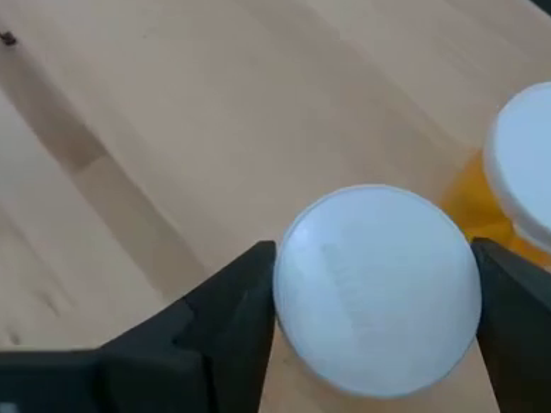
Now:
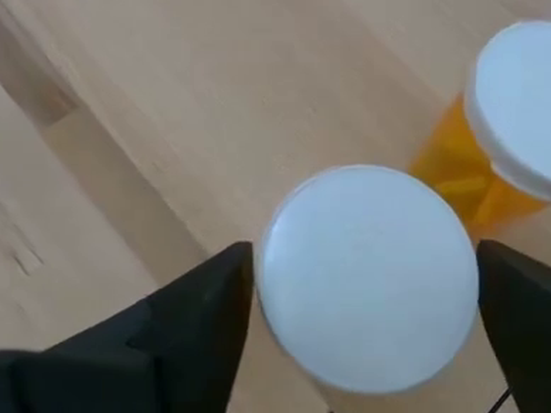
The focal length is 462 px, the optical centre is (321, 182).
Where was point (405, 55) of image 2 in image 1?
[423, 101]
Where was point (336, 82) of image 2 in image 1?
[356, 131]
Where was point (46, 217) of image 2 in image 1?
[77, 260]
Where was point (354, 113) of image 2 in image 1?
[375, 162]
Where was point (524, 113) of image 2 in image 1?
[543, 175]
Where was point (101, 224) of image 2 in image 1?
[129, 265]
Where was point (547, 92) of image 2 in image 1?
out of view
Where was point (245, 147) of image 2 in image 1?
[270, 200]
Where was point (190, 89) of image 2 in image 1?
[215, 144]
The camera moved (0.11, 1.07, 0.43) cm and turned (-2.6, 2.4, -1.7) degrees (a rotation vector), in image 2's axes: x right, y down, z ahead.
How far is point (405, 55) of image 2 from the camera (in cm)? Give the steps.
Match in image 1: (423, 101)
Lens distortion: small
Corrected for the turn = (423, 101) rotated by (2.6, -2.4, 1.7) degrees = (406, 83)
Disparity in y = 83 - 55 = 28 px
Pixels from centre = 83 - 182 = -99 px
Depth = (focal length * move down - pixels from centre * move ahead) / disparity = (462 * 1.07 - (-99) * 0.43) / 28 = (494.34 - (-42.57)) / 28 = 536.91 / 28 = 19.2 cm
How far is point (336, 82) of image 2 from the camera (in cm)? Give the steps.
Match in image 1: (356, 131)
Lens distortion: small
Corrected for the turn = (356, 131) rotated by (2.6, -2.4, 1.7) degrees = (339, 111)
Disparity in y = 111 - 82 = 29 px
Pixels from centre = 111 - 182 = -71 px
Depth = (focal length * move down - pixels from centre * move ahead) / disparity = (462 * 1.07 - (-71) * 0.43) / 29 = (494.34 - (-30.53)) / 29 = 524.87 / 29 = 18.1 cm
